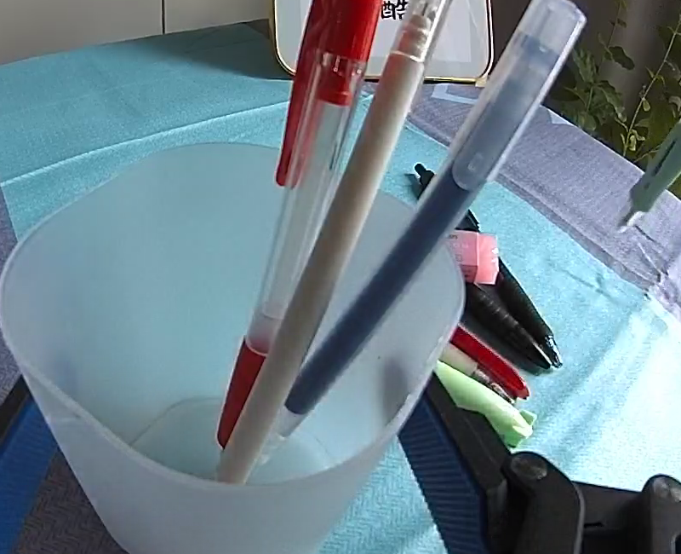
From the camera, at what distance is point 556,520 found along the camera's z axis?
70 millimetres

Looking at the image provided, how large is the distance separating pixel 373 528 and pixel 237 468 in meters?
0.060

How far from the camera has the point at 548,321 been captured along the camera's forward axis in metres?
0.223

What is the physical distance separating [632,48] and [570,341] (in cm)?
66.6

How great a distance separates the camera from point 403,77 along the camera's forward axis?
88 mm

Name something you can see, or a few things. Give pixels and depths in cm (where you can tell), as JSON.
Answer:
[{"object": "dark blue capped pen", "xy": [447, 196], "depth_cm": 8.0}, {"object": "translucent white cup", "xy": [220, 372]}, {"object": "red pen", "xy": [319, 145], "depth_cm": 9.4}, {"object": "white pen", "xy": [353, 222], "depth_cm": 9.3}, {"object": "green marker", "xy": [485, 405]}, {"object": "pink eraser", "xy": [477, 256], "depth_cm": 21.5}]

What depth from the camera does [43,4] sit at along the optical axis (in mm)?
475

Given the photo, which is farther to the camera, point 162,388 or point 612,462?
point 612,462

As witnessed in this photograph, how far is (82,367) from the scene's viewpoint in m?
0.106

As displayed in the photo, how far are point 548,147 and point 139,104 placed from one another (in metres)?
0.289

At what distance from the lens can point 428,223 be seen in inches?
3.29

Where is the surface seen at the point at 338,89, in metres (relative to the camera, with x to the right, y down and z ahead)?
(0.000, -0.033, 0.089)

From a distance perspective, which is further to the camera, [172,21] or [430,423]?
[172,21]

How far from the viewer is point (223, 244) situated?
0.120m

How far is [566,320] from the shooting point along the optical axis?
0.738 ft

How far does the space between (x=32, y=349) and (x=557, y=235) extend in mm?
264

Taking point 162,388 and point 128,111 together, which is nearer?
point 162,388

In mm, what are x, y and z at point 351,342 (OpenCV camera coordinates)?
(2, 12, 96)
